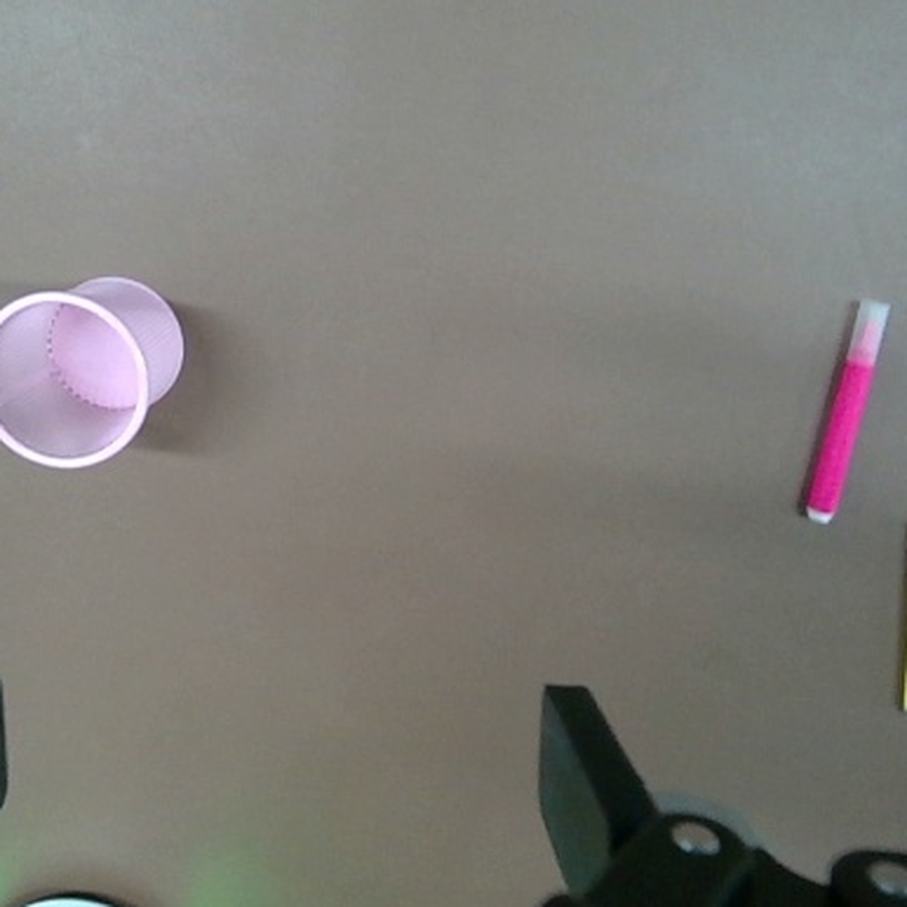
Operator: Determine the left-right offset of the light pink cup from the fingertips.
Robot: 0.15 m left or so.
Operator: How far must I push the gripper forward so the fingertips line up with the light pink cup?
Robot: Around 0.39 m to go.
